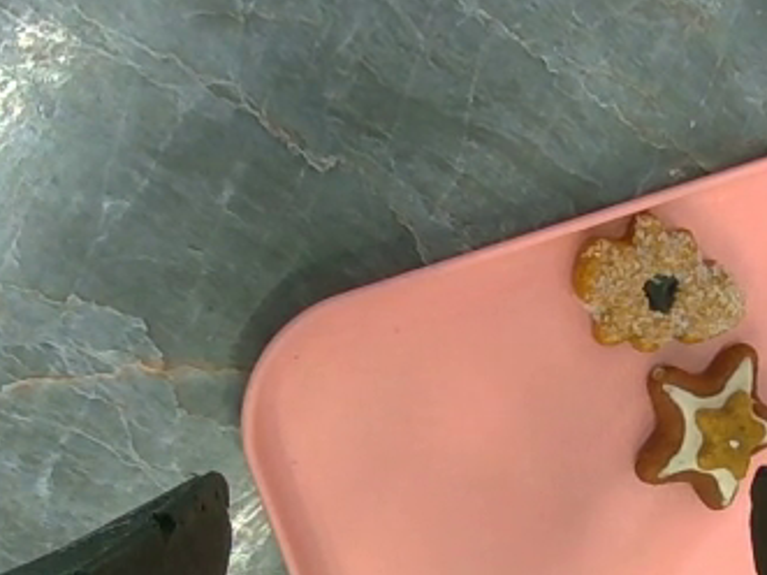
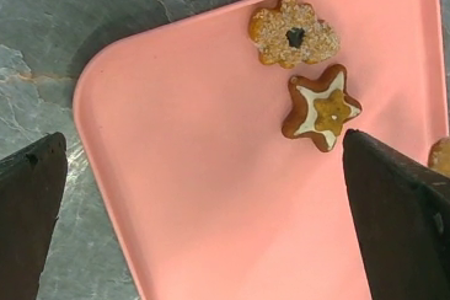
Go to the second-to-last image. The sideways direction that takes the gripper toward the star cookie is right.
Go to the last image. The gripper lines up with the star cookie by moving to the right.
